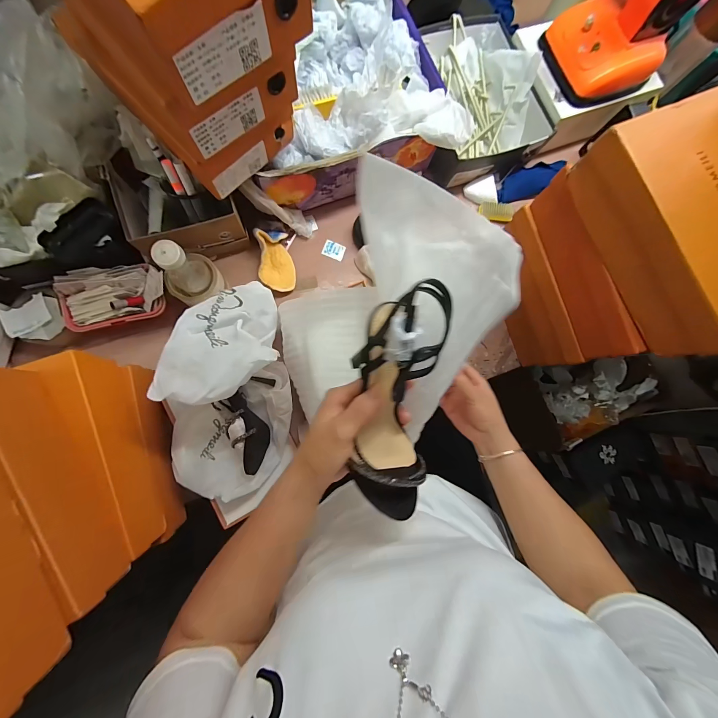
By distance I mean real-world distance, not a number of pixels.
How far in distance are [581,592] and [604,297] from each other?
0.381 m

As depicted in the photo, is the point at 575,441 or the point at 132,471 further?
the point at 575,441

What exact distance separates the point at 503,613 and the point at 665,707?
0.269 ft

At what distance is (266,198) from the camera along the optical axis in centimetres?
56.1

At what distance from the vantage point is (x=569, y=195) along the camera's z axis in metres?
0.439

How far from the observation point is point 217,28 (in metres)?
0.279

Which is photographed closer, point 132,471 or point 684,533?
point 132,471

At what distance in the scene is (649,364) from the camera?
103.5 centimetres

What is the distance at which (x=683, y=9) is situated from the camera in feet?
1.866

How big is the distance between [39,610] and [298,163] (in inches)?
25.83

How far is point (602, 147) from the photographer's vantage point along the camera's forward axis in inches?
14.70

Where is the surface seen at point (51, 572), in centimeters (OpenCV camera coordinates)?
(-29.9, 20.8, 29.8)

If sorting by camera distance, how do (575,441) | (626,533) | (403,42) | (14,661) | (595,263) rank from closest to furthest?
(14,661) → (595,263) → (403,42) → (575,441) → (626,533)

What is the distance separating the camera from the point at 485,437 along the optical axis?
0.440 meters

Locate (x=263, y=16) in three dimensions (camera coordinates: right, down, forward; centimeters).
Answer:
(-9.2, -33.0, 29.5)

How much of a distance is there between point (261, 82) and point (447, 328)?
0.383m

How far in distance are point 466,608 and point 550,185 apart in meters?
0.554

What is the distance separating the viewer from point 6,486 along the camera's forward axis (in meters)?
0.297

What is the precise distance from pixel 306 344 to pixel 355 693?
0.378m

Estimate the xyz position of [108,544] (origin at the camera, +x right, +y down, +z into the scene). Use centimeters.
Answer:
(-30.1, 22.3, 36.8)

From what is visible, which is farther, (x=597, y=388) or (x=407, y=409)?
(x=597, y=388)

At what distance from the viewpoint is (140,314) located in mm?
561

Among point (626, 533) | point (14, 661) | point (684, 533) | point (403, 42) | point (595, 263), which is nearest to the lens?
point (14, 661)
